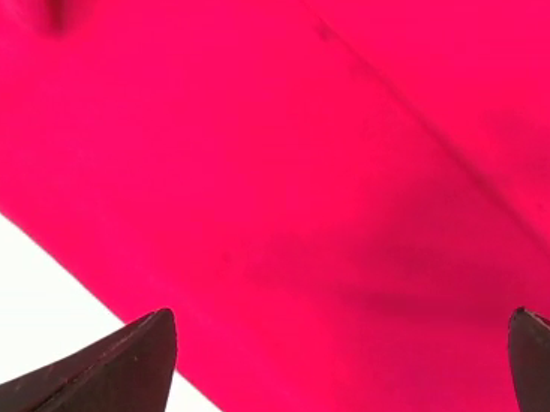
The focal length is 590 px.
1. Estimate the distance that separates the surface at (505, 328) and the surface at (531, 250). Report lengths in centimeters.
2.9 centimeters.
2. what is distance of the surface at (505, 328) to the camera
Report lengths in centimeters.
19.0 centimeters.
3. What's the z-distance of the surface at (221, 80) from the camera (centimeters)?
19.8 centimeters.
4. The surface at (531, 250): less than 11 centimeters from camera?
No.
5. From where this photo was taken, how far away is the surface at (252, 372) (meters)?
0.221 meters.
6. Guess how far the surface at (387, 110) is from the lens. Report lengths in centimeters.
18.7 centimeters.
